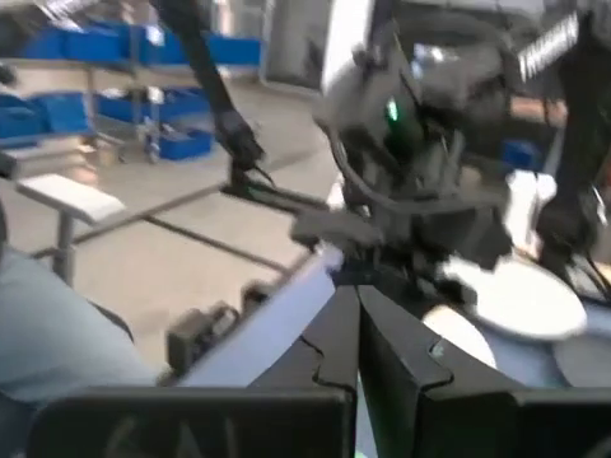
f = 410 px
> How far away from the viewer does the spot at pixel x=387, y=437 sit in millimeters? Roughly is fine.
77
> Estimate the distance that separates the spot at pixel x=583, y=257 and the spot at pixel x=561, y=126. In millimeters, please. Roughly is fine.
241
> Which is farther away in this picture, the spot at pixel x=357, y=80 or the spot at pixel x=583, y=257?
spot at pixel x=583, y=257
